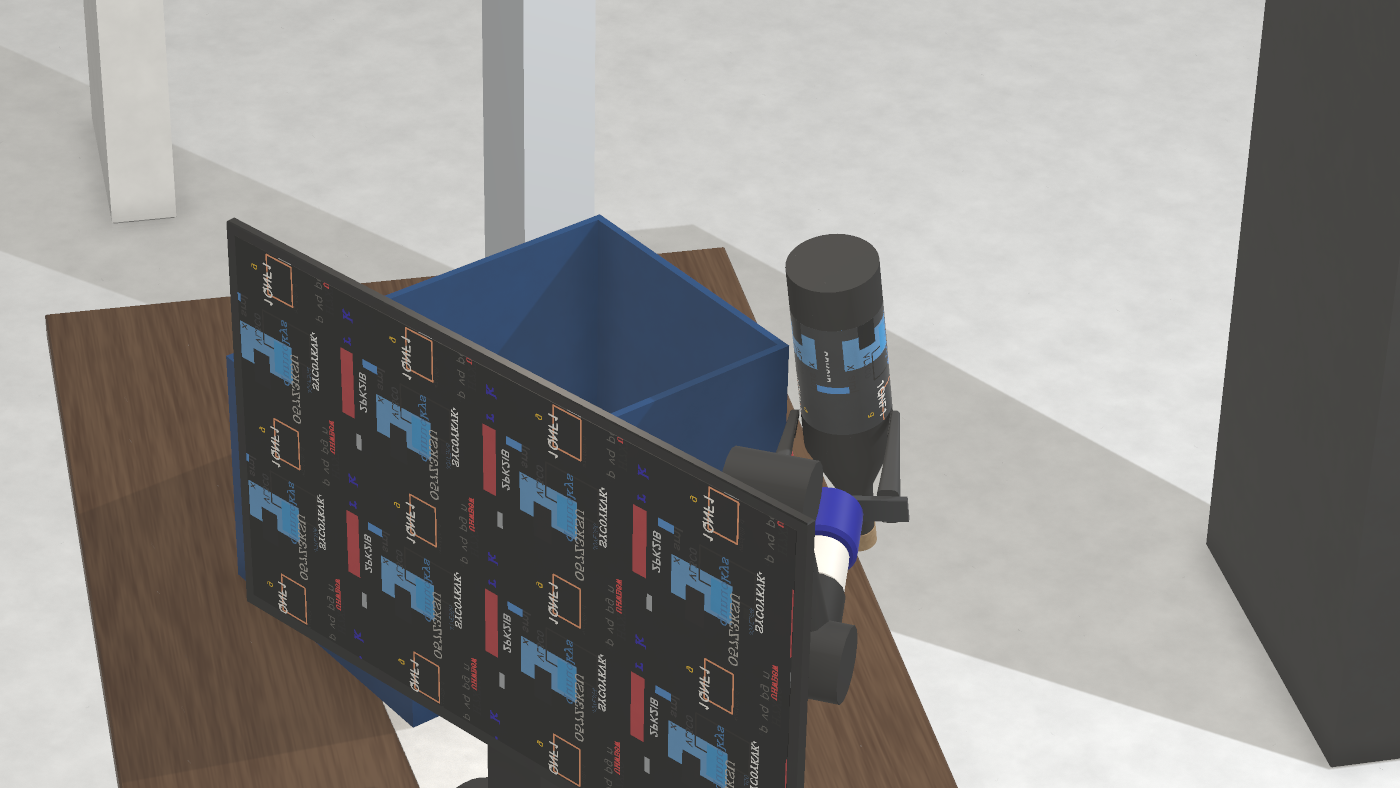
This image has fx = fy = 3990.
In this photo, of pixel (650,328) and pixel (585,412), the one closer to the camera is pixel (585,412).
Of the two, the bottle at (841,360) and pixel (475,242), the one nearest the camera is the bottle at (841,360).
distance from the bottle at (841,360) to pixel (650,328) is roughly 0.26 metres
Pixel (1178,432) is at a depth of 5.14 metres.
From where the picture was taken, pixel (581,393) is about 3.53 metres away.
The range from the camera to pixel (828,83) is 5.89 metres.
The picture puts pixel (556,222) at a depth of 4.93 metres.
